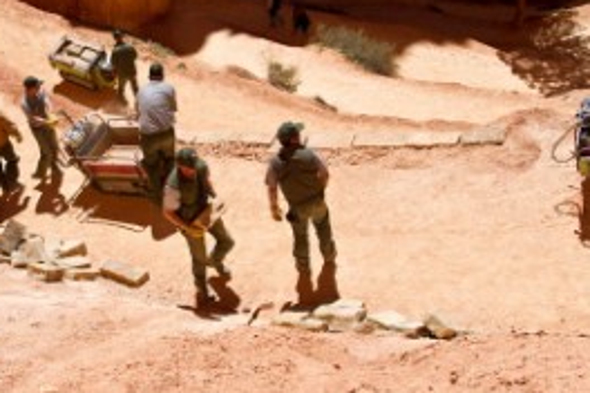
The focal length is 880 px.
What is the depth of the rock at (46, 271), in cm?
926.6
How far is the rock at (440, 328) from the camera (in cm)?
743.0
